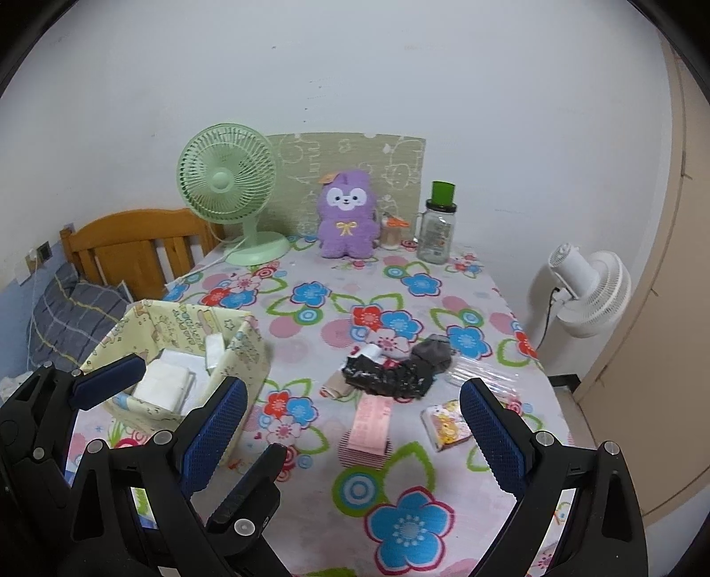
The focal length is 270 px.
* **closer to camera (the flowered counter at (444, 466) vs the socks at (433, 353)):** the flowered counter
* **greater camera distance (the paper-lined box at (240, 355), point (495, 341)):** point (495, 341)
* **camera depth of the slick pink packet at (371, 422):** 29 centimeters
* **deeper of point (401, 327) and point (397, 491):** point (401, 327)
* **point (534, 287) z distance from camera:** 80 centimeters
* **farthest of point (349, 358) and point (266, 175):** point (266, 175)
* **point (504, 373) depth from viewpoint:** 35 centimeters
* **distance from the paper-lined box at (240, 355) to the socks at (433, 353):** 23 centimeters
